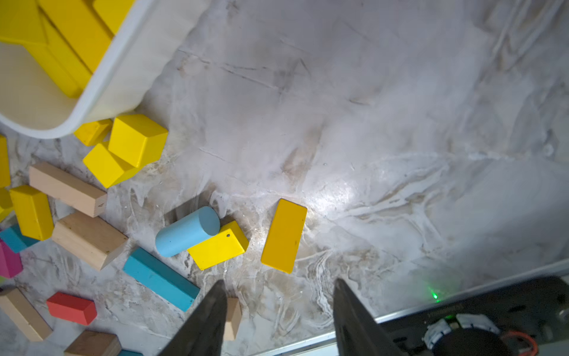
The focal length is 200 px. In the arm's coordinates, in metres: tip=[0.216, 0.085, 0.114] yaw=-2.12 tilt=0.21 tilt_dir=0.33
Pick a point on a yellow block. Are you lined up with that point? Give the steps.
Yellow block: pixel (285, 231)
Going straight down, the gripper lands at: (299, 195)
Offset right in the image ≈ -0.010 m
Offset up in the image ≈ -0.025 m
Image right, in the arm's axes = (cos(yaw), sin(yaw)) = (cos(-2.12), sin(-2.12)) = (-0.522, -0.853)
Image up, in the arm's axes = (-sin(yaw), cos(yaw)) = (0.853, -0.522)
Move = offset right · image right + offset up · image up = -0.010 · (-0.522, -0.853) + (-0.025) · (0.853, -0.522) = (-0.016, 0.022) m
Target = tip + move = (0.216, 0.085) + (-0.016, 0.022) = (0.200, 0.107) m
Distance to move = √((-0.016)² + 0.022²) = 0.027 m
Lined up (within 0.02 m)? 0.027 ≥ 0.02, so no
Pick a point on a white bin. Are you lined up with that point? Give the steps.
White bin: pixel (145, 30)
Going straight down, the gripper lands at: (299, 195)
Offset right in the image ≈ -0.090 m
Offset up in the image ≈ 0.116 m
Image right, in the arm's axes = (cos(yaw), sin(yaw)) = (cos(-2.12), sin(-2.12)) = (-0.522, -0.853)
Image up, in the arm's axes = (-sin(yaw), cos(yaw)) = (0.853, -0.522)
Move = offset right · image right + offset up · image up = -0.090 · (-0.522, -0.853) + 0.116 · (0.853, -0.522) = (0.146, 0.016) m
Target = tip + move = (0.216, 0.085) + (0.146, 0.016) = (0.362, 0.101) m
Distance to move = √(0.146² + 0.016²) = 0.147 m
Lined up (within 0.02 m)? 0.147 ≥ 0.02, so no
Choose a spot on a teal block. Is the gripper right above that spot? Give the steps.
Teal block: pixel (143, 267)
Going straight down, the gripper lands at: (299, 195)
Offset right in the image ≈ -0.177 m
Offset up in the image ≈ -0.091 m
Image right, in the arm's axes = (cos(yaw), sin(yaw)) = (cos(-2.12), sin(-2.12)) = (-0.522, -0.853)
Image up, in the arm's axes = (-sin(yaw), cos(yaw)) = (0.853, -0.522)
Move = offset right · image right + offset up · image up = -0.177 · (-0.522, -0.853) + (-0.091) · (0.853, -0.522) = (0.015, 0.198) m
Target = tip + move = (0.216, 0.085) + (0.015, 0.198) = (0.231, 0.283) m
Distance to move = √(0.015² + 0.198²) = 0.199 m
Lined up (within 0.02 m)? 0.199 ≥ 0.02, so no
